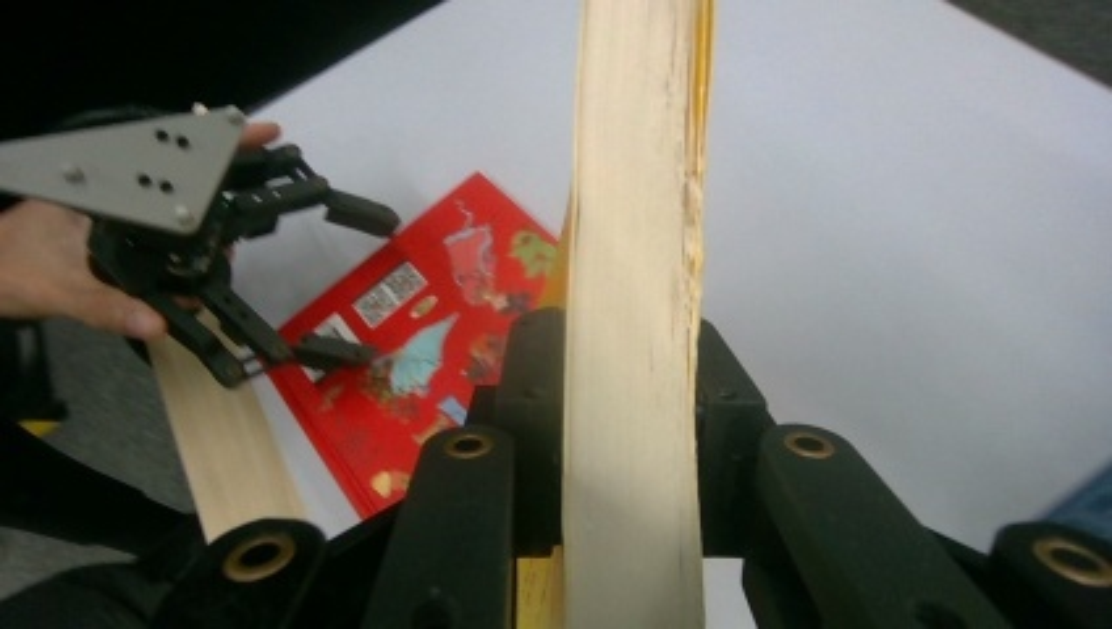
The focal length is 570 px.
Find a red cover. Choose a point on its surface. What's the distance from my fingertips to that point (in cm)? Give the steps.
Where the fingertips would meet: at (599, 358), depth ≈ 11.2 cm
Red cover: at (426, 302), depth ≈ 32.7 cm
Ahead = object depth - fingertip depth = 32.7 - 11.2 = 21.5 cm
Right of the fingertips ≈ -8.2 cm
Down from the fingertips ≈ -1.6 cm
Straight-line distance = √(ahead² + right² + down²) = √(21.5² + (-8.2)² + (-1.6)²) = 23.1 cm
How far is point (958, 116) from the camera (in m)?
0.330
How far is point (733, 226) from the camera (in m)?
0.327
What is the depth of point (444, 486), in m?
0.065
